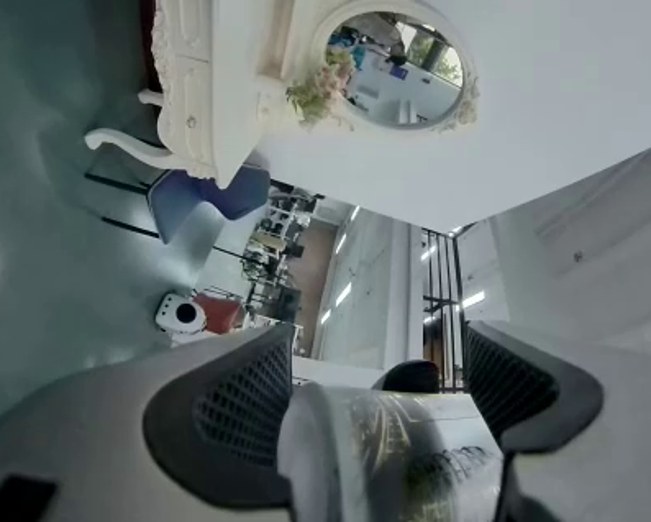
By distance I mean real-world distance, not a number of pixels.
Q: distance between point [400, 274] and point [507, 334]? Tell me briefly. roughly 356.1 centimeters
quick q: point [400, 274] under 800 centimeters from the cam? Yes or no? Yes.
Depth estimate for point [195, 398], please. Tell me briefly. Maybe 5.3 centimeters.
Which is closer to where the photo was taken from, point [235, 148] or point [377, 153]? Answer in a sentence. That's point [235, 148].
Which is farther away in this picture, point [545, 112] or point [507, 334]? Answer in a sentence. Point [545, 112] is deeper.
